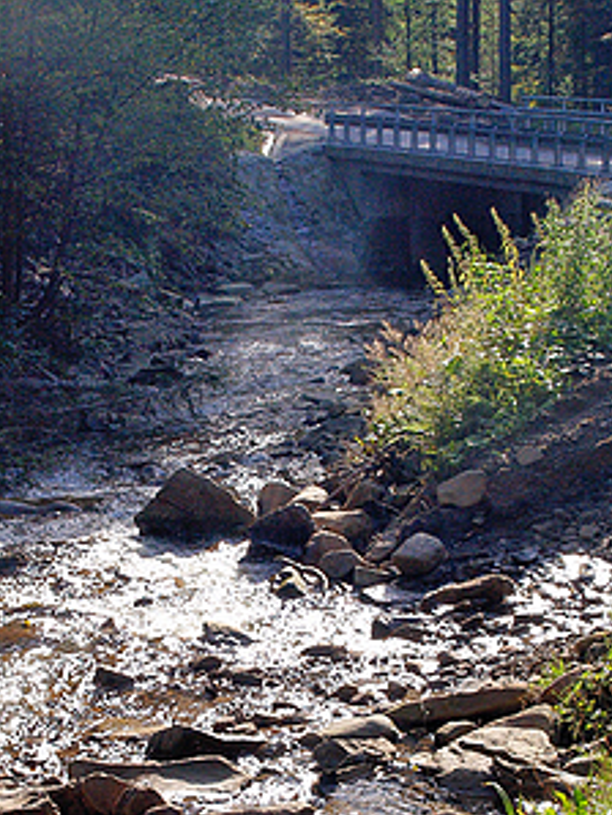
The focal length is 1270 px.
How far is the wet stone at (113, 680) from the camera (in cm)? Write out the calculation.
Edge pixels: (93, 676), (134, 684)
Real span ≈ 28.5 cm
Span in pixels = √((134 − 93)² + (684 − 676)²) = 42 px
Depth = focal length × real span / span in pixels = 1270 × 28.5 / 42 = 861.8 cm
